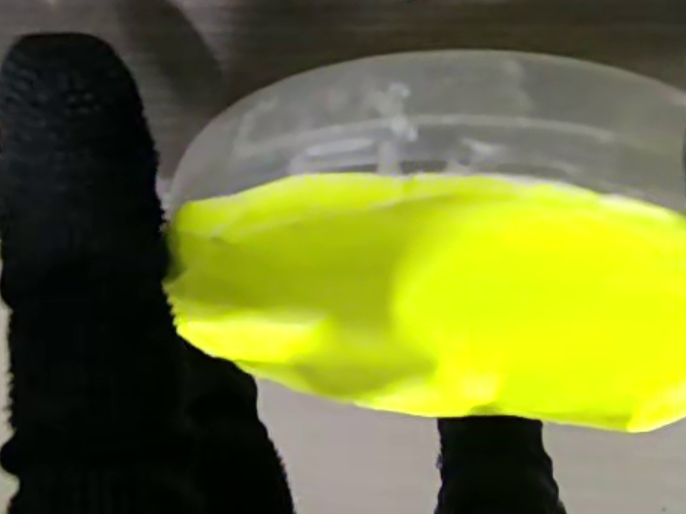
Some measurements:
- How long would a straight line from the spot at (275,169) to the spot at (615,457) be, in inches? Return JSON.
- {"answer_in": 8.1}
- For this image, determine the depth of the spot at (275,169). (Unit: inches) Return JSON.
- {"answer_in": 3.6}
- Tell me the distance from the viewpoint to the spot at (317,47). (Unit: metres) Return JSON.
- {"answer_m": 0.099}
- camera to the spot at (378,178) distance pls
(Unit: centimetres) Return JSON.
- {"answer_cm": 8.7}
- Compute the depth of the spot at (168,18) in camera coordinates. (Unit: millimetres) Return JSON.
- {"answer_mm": 95}
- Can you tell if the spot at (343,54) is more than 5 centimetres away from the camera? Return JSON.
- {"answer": true}
